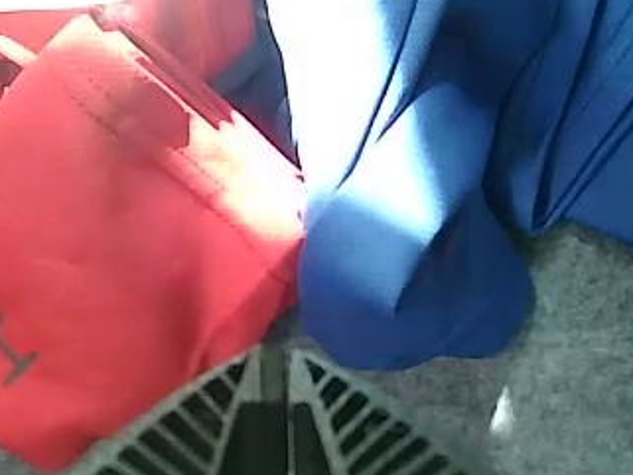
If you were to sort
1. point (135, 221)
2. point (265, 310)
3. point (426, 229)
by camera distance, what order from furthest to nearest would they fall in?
1. point (265, 310)
2. point (135, 221)
3. point (426, 229)

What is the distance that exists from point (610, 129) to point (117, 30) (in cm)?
14.5

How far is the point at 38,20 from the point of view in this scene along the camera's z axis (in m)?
0.22

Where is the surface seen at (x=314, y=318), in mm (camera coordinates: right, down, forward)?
(-1, 21, 232)

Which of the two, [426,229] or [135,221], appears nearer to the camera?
[426,229]

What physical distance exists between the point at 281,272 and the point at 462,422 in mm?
81

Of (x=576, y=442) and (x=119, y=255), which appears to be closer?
(x=119, y=255)

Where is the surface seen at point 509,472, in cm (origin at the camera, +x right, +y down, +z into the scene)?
(6.0, 7.3, 27.7)

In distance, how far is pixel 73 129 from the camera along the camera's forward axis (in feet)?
0.73

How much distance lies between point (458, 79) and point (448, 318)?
0.211ft

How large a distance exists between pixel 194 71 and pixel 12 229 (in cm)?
6.4

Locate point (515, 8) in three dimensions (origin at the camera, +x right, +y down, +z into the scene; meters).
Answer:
(0.053, -0.061, 0.235)

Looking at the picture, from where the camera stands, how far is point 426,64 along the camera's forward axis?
21.6 cm

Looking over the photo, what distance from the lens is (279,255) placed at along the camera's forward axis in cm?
24.7

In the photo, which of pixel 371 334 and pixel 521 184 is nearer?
pixel 371 334

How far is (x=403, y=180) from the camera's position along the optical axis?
0.21 meters

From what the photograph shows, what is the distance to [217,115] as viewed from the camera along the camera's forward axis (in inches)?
9.34

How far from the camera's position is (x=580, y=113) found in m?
0.26

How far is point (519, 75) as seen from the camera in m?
0.26

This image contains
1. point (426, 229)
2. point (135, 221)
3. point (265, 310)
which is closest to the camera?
point (426, 229)

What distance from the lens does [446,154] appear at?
0.22 m

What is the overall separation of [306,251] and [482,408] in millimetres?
97
